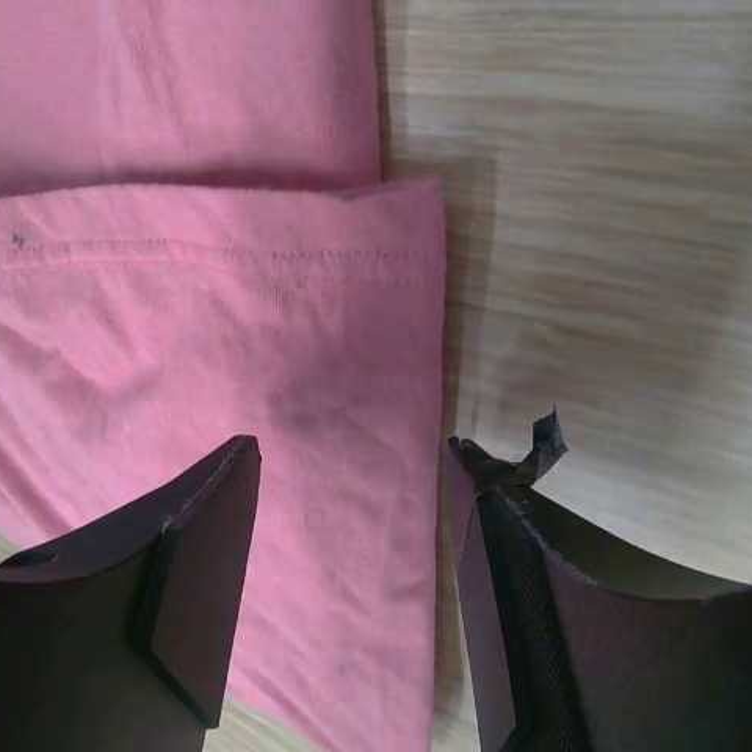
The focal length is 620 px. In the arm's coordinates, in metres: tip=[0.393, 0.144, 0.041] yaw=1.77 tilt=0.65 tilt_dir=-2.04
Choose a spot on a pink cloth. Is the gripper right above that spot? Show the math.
Pink cloth: at (124, 321)
Where the gripper would land: (363, 436)
Error right in the image: about -0.075 m
Error up in the image: about 0.017 m
Image right, in the arm's axes = (cos(yaw), sin(yaw)) = (cos(1.77), sin(1.77)) = (-0.198, 0.980)
Image up, in the arm's axes = (-sin(yaw), cos(yaw)) = (-0.980, -0.198)
Move = error right * image right + error up * image up = -0.075 * (-0.198, 0.980) + 0.017 * (-0.980, -0.198) = (-0.002, -0.077) m
Goal = tip + move = (0.393, 0.144) + (-0.002, -0.077) = (0.391, 0.067) m
Length of the move = sqrt((-0.002)^2 + (-0.077)^2) = 0.077 m
Lined up (within 0.02 m)? 0.077 >= 0.02, so no
